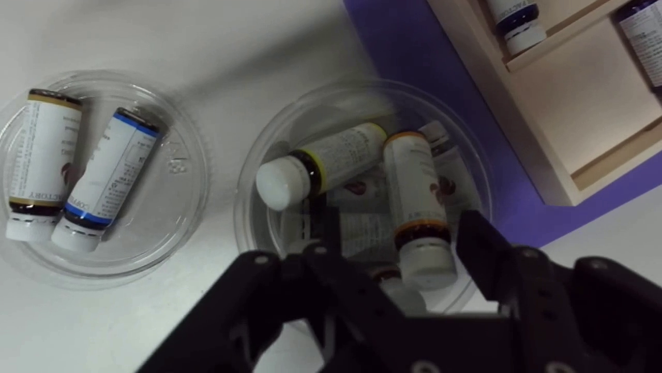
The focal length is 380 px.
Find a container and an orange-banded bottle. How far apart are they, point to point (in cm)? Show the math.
Container: pixel (343, 104), depth: about 23.9 cm
Orange-banded bottle: pixel (421, 234), depth: about 15.4 cm
Gap across the image: about 7.7 cm
Depth gap = 23.9 - 15.4 = 8.5 cm
Straight-line distance = sqrt(gap across the image^2 + depth gap^2) = sqrt(7.7^2 + 8.5^2) = 11.5 cm
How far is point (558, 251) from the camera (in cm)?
25.3
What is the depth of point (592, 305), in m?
0.11
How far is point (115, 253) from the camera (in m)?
0.22
